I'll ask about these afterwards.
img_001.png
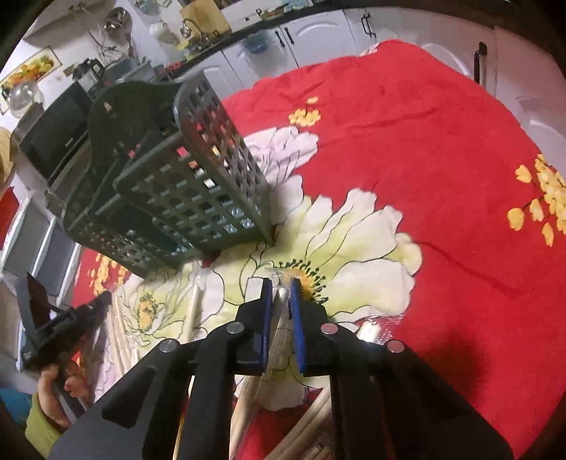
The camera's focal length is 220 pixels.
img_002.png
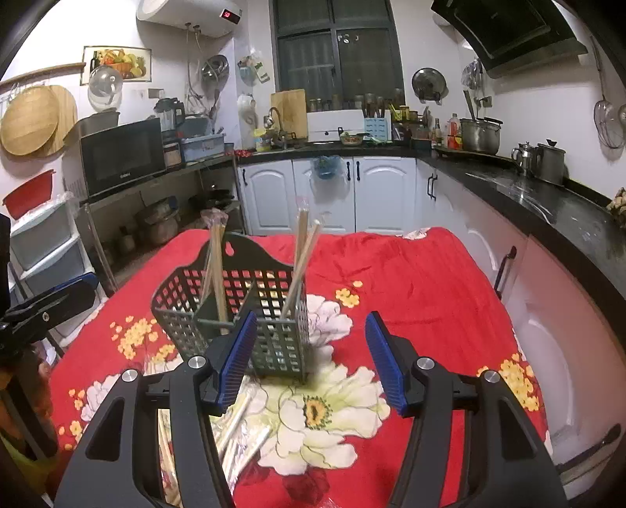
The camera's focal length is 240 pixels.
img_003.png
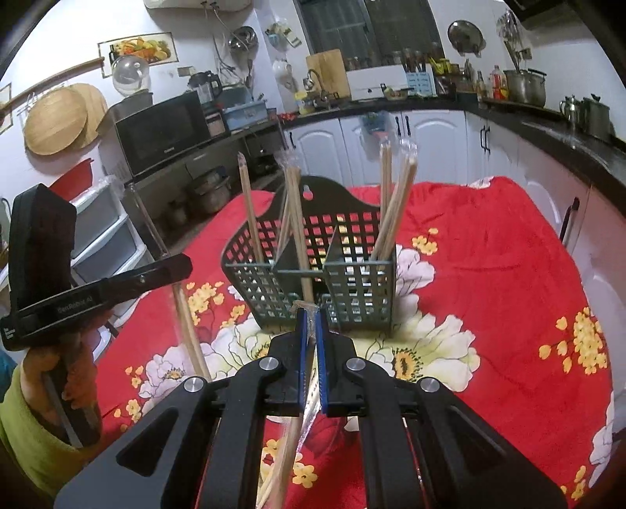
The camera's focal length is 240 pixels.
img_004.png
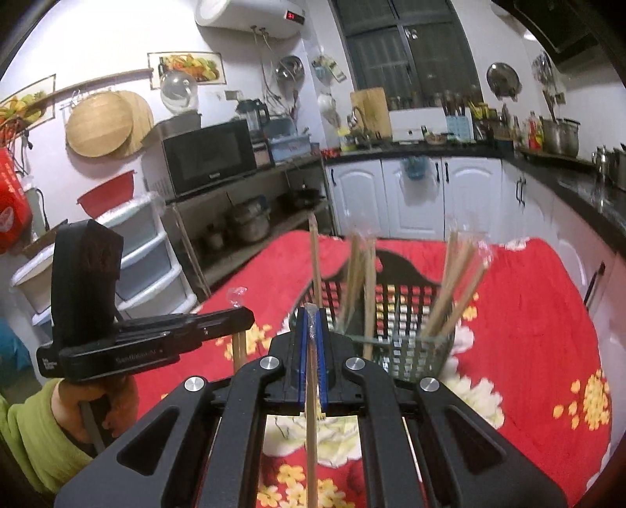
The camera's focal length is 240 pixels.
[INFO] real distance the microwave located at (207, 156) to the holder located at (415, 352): 1.003 m.
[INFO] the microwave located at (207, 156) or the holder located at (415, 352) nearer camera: The holder.
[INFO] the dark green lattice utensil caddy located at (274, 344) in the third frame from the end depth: 0.233 m.
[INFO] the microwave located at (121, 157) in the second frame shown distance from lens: 0.698 m.
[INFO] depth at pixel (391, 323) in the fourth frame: 0.294 m.
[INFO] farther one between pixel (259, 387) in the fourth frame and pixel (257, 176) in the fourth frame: Pixel (257, 176) in the fourth frame.
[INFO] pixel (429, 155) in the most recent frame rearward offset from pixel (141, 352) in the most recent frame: 1.182 m.
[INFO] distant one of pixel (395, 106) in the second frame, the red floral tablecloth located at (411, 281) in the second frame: Pixel (395, 106) in the second frame.
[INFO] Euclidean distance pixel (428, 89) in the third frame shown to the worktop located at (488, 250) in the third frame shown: 1.814 m.
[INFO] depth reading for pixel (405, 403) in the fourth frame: 0.063 m.
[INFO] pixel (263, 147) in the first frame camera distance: 0.232 m.
